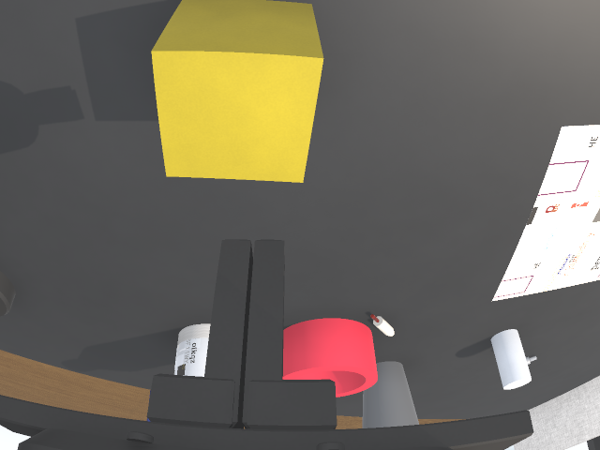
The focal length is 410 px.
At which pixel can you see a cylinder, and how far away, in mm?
(511, 359), 409 mm

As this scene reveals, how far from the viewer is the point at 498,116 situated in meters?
0.210

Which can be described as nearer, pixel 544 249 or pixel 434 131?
pixel 434 131

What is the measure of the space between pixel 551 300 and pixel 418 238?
221 millimetres

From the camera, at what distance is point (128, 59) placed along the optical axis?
176mm

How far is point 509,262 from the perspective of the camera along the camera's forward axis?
32.2 centimetres

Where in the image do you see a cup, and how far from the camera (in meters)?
(388, 398), 0.435 meters

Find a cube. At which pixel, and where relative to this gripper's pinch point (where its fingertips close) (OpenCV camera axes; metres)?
(237,89), offset (-0.009, -0.053, 0.022)

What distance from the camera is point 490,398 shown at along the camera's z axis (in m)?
0.678

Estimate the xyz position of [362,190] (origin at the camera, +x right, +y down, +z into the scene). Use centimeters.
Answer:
(3.8, -2.1, 25.2)

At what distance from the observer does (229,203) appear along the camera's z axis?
0.841 feet

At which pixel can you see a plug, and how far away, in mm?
[382, 325], 375 mm

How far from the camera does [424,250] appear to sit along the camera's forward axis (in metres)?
0.303

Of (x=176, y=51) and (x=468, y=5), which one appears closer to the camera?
(x=176, y=51)

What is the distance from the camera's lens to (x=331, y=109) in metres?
0.206

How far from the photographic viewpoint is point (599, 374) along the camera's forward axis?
27.05 inches

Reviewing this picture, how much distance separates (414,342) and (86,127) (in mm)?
383

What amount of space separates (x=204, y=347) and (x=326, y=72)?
0.272m

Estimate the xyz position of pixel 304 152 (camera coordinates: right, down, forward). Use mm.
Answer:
(2, -28, 156)

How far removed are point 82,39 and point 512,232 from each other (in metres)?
0.311
